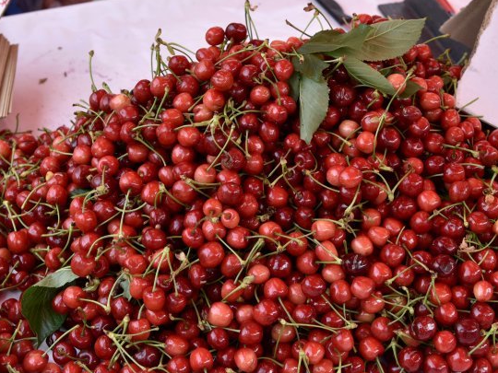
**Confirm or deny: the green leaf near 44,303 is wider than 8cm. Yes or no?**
No

